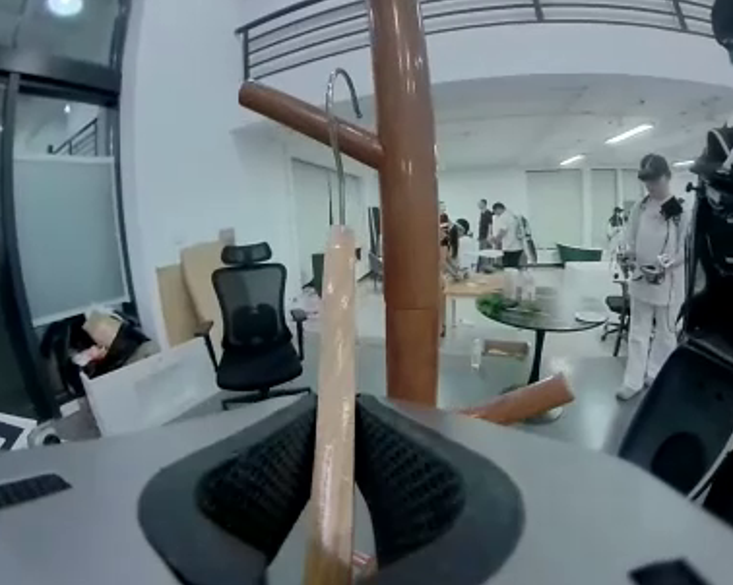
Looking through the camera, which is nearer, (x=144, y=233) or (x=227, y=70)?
(x=144, y=233)

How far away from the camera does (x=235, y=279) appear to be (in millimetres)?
2053

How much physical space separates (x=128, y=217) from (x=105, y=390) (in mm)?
1511

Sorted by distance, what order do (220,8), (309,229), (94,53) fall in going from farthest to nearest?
(309,229) → (220,8) → (94,53)

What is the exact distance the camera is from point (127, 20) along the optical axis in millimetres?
1526

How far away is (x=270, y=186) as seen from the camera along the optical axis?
3755 mm

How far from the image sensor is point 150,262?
7.192 ft

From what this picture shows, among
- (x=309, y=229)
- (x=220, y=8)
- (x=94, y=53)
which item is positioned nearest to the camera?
(x=94, y=53)

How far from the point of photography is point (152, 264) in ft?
7.26

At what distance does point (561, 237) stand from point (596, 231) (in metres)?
0.90

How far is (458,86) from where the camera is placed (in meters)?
2.26

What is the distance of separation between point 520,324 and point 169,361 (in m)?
2.40

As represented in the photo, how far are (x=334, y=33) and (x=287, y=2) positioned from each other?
0.88m

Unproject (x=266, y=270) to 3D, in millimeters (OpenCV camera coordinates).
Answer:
(-761, -160, 2145)

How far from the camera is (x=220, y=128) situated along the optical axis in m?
2.73

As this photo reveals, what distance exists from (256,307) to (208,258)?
1.11m

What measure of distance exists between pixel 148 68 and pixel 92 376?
8.775 ft

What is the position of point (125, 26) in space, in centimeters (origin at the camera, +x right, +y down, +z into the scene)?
(-231.9, -252.5, 154.4)

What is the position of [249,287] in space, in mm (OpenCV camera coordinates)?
(-878, -22, 2092)

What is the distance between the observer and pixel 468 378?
2.62 meters

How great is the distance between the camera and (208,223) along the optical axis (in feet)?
9.18

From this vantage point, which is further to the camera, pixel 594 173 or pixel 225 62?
pixel 594 173

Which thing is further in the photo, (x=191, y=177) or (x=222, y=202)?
(x=222, y=202)
